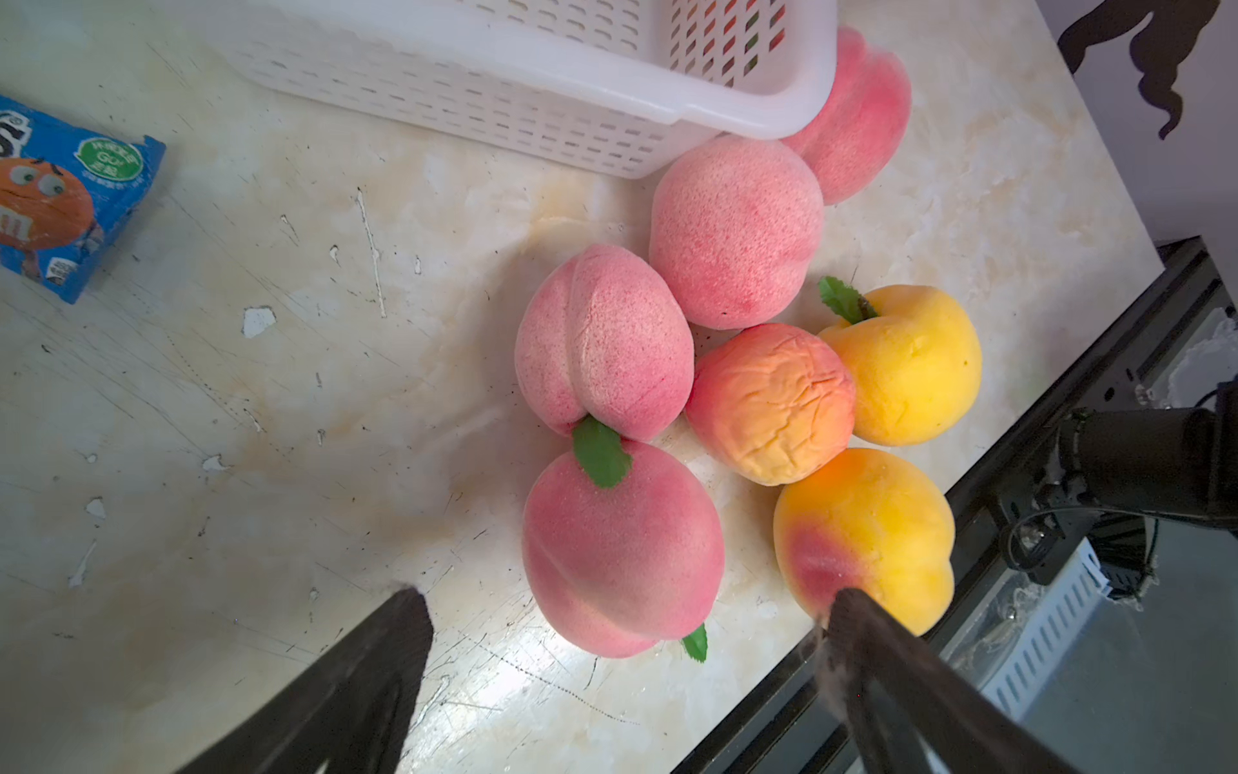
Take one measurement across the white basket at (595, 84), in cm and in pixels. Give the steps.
Real size: about 22.8 cm
Edge pixels: (276, 89), (830, 89)
Size in pixels = 830 - 276 = 554 px
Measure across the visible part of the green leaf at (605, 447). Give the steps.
Real size: about 1.7 cm
Edge pixels: (580, 466), (620, 436)
Size in pixels = sqrt((620 - 580)^2 + (466 - 436)^2) = 50 px
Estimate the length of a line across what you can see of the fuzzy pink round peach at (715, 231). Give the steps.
Real size: about 7.3 cm
Edge pixels: (651, 225), (819, 241)
Size in pixels = sqrt((819 - 651)^2 + (241 - 225)^2) = 169 px
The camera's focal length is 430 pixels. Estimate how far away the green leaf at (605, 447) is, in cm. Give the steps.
Depth = focal length * real size / size in pixels = 430 * 1.7 / 50 = 14.6 cm
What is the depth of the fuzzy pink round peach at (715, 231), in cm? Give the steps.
Depth = focal length * real size / size in pixels = 430 * 7.3 / 169 = 18.6 cm
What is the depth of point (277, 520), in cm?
17.2
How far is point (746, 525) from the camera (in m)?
0.237
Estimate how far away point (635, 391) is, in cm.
15.3
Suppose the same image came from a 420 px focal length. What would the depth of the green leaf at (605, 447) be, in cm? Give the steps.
Depth = focal length * real size / size in pixels = 420 * 1.7 / 50 = 14.3 cm
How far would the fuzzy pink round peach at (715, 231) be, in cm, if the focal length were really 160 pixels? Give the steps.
Depth = focal length * real size / size in pixels = 160 * 7.3 / 169 = 6.9 cm
